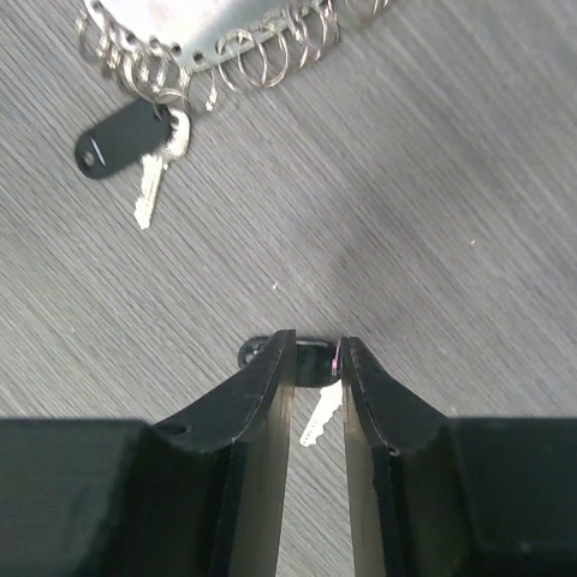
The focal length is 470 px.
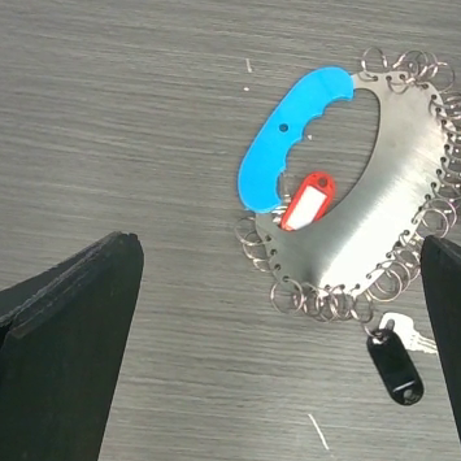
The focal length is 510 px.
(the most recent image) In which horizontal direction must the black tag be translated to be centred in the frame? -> left
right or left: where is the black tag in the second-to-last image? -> left
